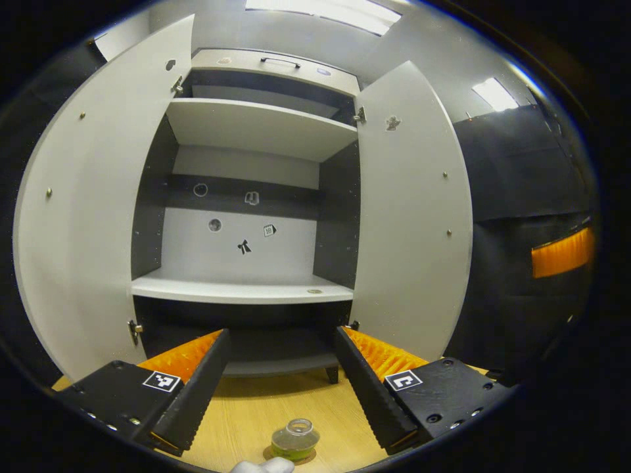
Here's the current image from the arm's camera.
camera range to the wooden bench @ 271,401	35.2 cm
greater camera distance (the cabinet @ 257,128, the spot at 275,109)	The cabinet @ 257,128
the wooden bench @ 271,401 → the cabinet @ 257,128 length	76.4 cm
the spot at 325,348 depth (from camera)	48.9 cm
